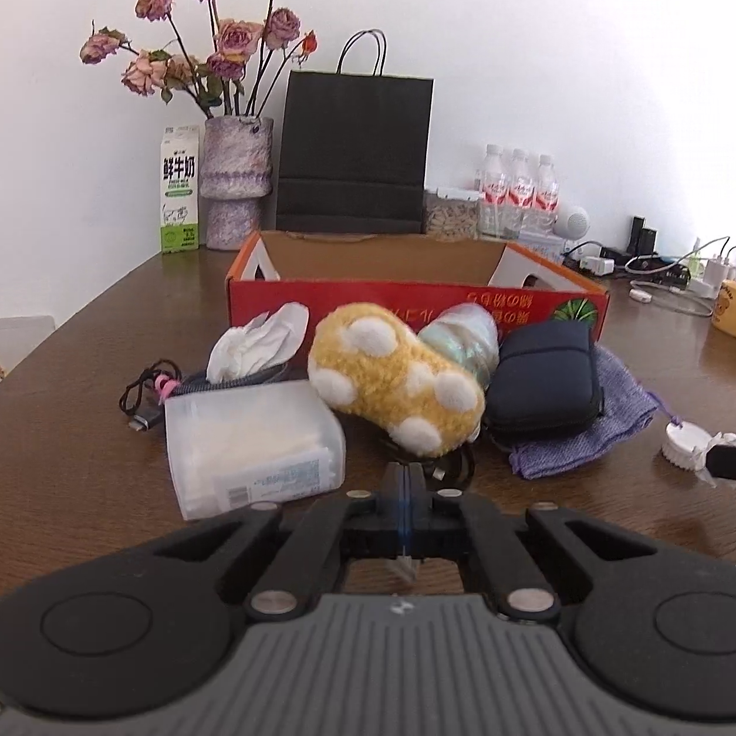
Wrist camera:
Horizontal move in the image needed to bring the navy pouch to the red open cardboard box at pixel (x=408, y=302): left.
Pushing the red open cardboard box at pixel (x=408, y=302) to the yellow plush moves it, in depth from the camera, closer
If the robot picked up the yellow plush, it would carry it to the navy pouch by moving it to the right in the frame.
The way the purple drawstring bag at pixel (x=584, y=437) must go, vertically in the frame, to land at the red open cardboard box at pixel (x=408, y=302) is up.
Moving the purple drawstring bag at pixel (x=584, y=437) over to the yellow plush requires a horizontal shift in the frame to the left.
